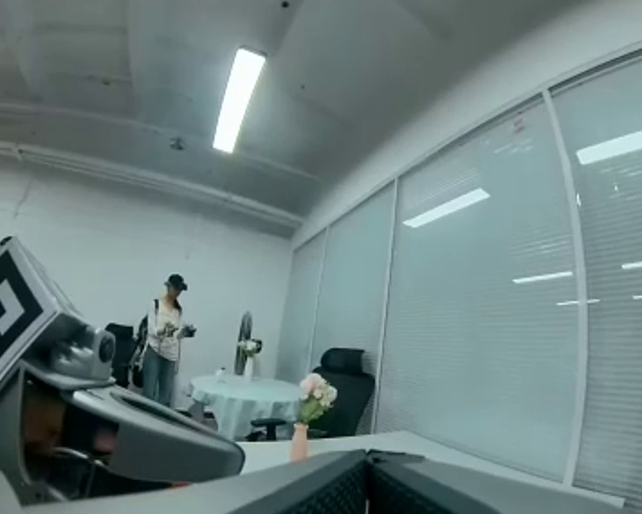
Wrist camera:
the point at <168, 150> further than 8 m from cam No
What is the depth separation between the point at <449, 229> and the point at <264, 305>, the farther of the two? Around 2.42 m deeper.
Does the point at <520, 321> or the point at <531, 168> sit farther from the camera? That's the point at <531, 168>.
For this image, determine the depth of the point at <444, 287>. Maybe 1.27 m.
